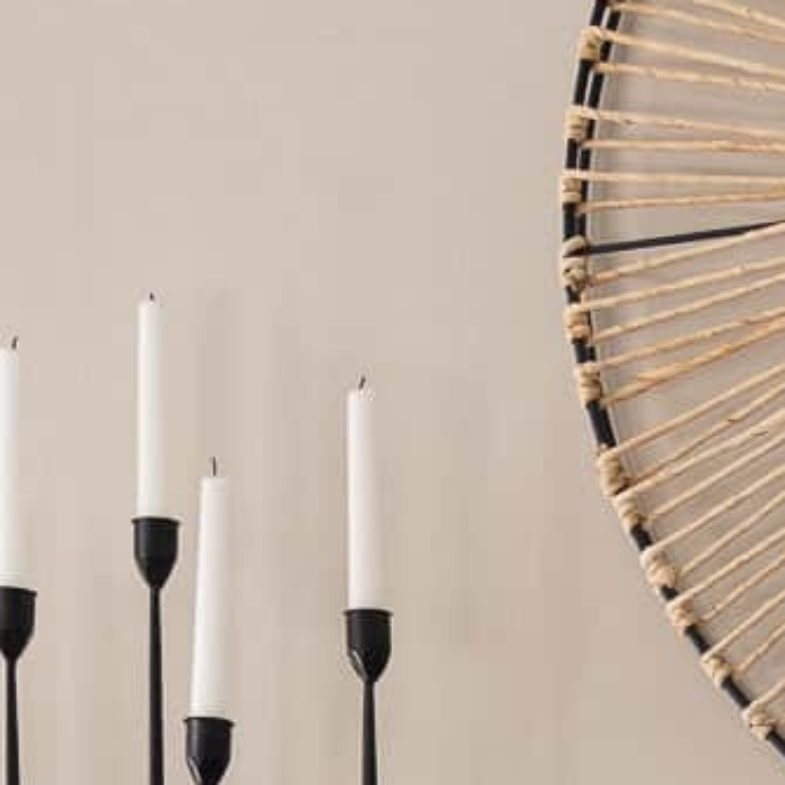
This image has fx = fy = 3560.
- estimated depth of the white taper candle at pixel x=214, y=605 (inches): 85.1
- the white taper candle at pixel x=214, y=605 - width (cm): 2.0
